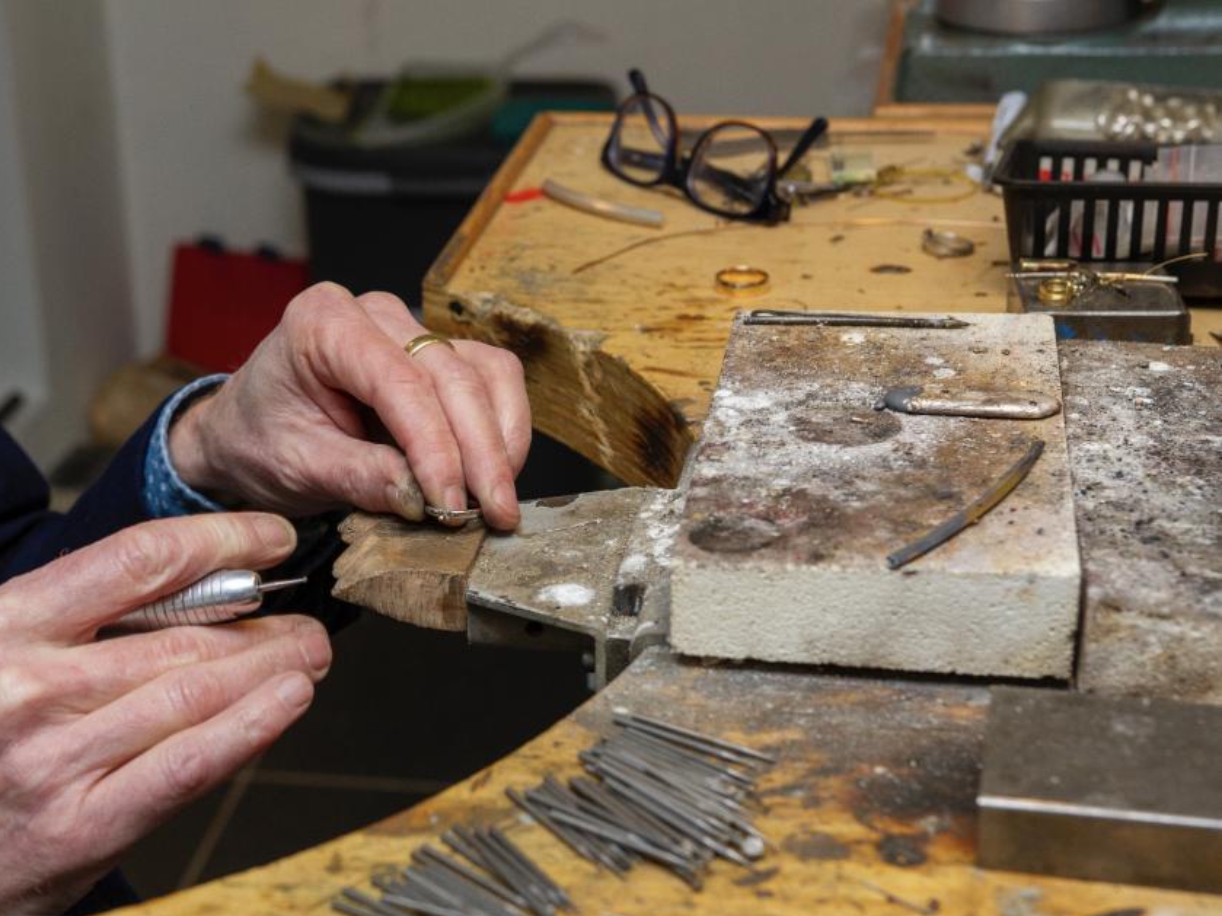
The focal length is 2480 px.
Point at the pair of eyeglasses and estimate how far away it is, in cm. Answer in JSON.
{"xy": [708, 162], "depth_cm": 125.9}
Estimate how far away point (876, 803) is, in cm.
75.9
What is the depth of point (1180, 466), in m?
0.85
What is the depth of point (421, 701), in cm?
186.2
